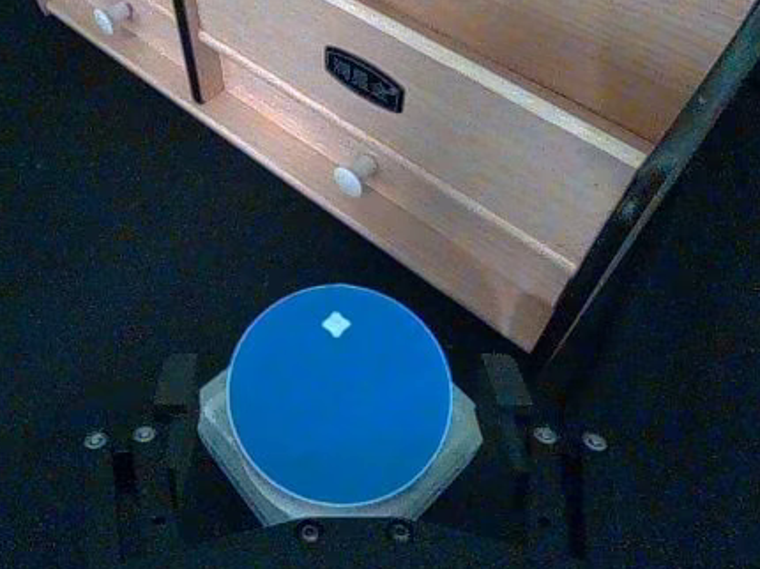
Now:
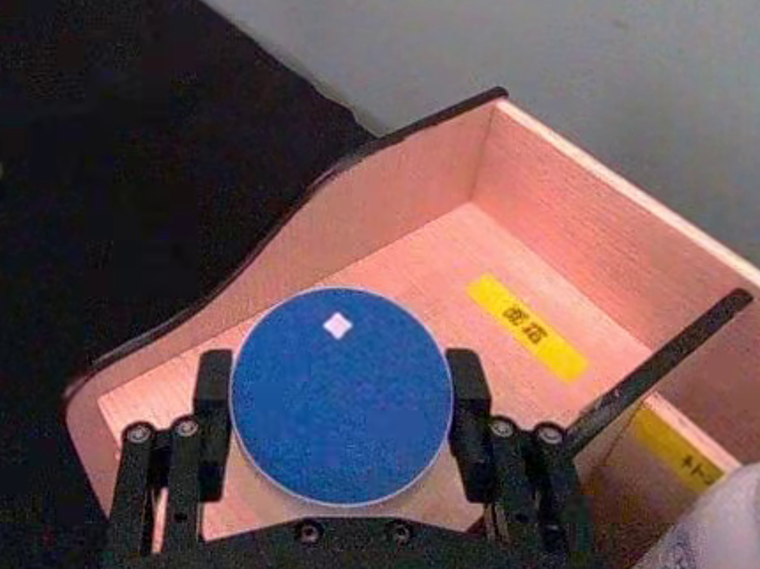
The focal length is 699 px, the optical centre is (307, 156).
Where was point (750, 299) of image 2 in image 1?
out of view
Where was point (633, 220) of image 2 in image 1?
out of view
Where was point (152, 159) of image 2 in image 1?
out of view
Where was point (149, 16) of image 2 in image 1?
out of view
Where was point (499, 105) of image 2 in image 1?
out of view
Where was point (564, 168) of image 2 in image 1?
out of view
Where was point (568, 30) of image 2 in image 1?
out of view
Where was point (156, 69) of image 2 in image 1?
out of view
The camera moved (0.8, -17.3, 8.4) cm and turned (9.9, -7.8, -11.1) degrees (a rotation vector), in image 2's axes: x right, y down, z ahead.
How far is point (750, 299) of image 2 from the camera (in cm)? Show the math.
Match in image 1: out of view, so can't triangulate
Depth by eye ~ 20.4 cm
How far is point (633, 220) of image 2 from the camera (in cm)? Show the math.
Match in image 1: out of view, so can't triangulate
Depth by eye ~ 23.2 cm
